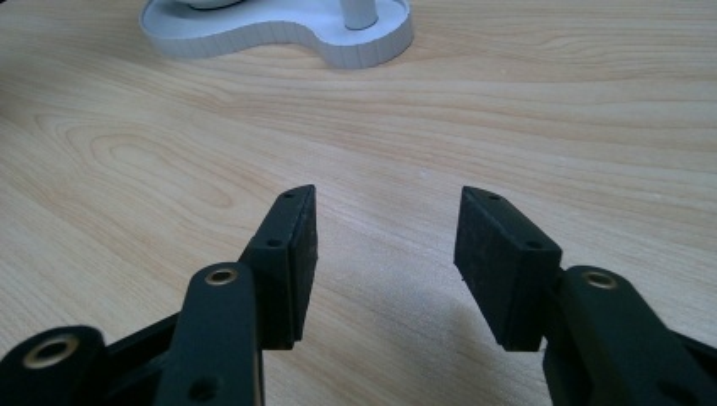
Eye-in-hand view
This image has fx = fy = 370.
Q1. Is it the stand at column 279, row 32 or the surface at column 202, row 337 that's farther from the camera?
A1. That would be the stand at column 279, row 32.

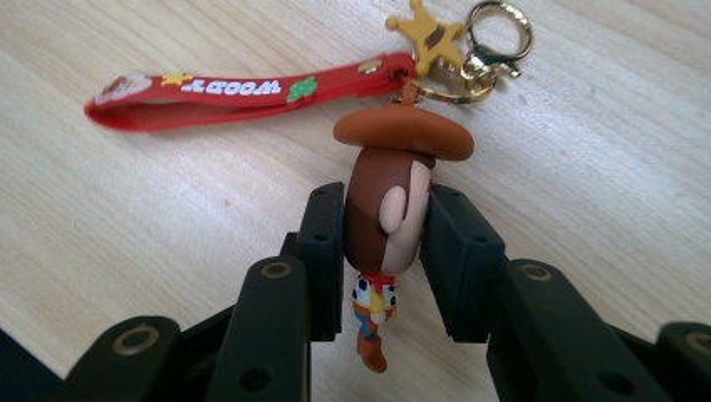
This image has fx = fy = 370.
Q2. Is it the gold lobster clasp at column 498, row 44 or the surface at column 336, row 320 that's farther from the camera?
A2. That would be the gold lobster clasp at column 498, row 44.

